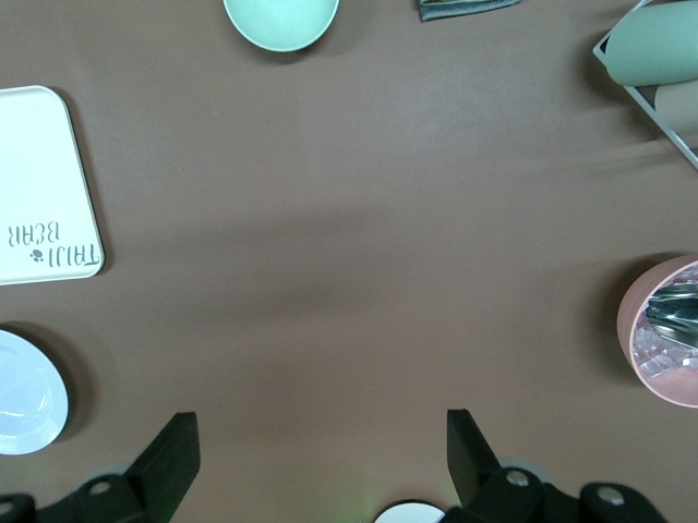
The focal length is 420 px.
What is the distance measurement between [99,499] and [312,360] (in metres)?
0.547

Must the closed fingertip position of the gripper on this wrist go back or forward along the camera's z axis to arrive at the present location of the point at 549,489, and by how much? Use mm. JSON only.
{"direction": "back", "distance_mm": 58}

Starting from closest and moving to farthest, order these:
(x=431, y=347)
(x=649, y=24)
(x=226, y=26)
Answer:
(x=649, y=24) < (x=226, y=26) < (x=431, y=347)

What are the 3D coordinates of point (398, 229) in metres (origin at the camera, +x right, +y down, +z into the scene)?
(0.064, -0.047, 0.581)

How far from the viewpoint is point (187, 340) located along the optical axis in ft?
2.110

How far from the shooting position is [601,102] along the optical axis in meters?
0.525

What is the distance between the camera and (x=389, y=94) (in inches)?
21.24

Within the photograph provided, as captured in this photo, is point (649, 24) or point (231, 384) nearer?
point (649, 24)

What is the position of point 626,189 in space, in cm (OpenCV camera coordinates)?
(36.0, -9.7, 54.8)

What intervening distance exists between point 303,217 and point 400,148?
160 mm

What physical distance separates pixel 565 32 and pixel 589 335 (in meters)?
0.404

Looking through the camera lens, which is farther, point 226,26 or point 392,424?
point 392,424

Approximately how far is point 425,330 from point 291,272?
0.212 metres

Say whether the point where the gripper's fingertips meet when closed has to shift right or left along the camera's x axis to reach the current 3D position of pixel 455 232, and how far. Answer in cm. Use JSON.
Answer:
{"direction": "right", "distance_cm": 15.2}

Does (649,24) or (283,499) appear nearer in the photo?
(649,24)

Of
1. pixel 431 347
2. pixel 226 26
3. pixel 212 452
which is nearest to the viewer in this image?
pixel 226 26

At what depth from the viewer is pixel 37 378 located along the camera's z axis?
26.13 inches

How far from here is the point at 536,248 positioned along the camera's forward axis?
22.66 inches

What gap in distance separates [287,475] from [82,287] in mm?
439

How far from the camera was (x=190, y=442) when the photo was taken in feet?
0.464

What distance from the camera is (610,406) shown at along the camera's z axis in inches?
24.65

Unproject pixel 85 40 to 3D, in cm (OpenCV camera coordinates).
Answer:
(-34.8, -29.1, 54.7)

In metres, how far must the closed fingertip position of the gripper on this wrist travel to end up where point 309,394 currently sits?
0.513

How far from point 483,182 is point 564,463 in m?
0.459

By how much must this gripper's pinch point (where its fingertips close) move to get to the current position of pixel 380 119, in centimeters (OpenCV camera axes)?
(4.8, -24.7, 38.4)

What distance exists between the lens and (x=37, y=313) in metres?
0.649

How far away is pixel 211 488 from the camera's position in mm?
708
